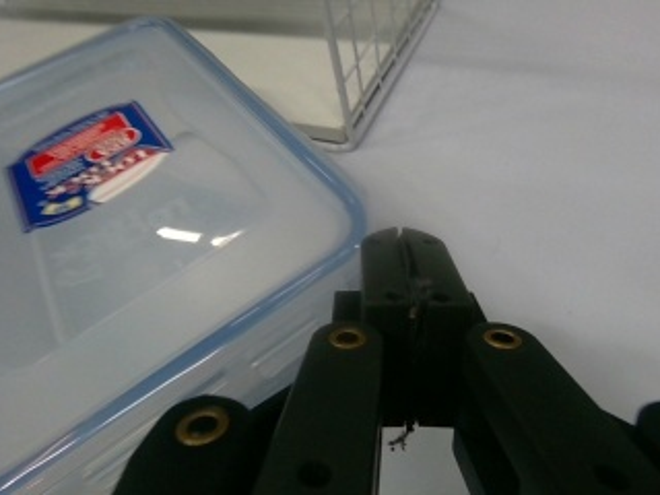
How far does the camera sit from pixel (221,54)? Use mm. Reply in plain English.
It's roughly 295 mm from the lens.
What's the z-distance of pixel (372,106) from the camera? Use mm. Reply in plain English.
Looks like 245 mm.
Work out how far pixel (359,118) is from the camera's viewpoint. Use mm. Reply in plain English.
Depth: 240 mm.
I'm trying to figure out if pixel (353,102) or pixel (302,44) is closer to the camera. Which? Reply in plain English.
Pixel (353,102) is in front.
Determine whether pixel (386,223) is located at a distance greater than 400 mm from the camera.
no
distance camera pixel (493,161)
Use mm. Reply in plain English.
211 mm from the camera.
Between pixel (221,54) and pixel (353,102), how far is it? Use mm. Reply in plain English.
Somewhere around 111 mm.
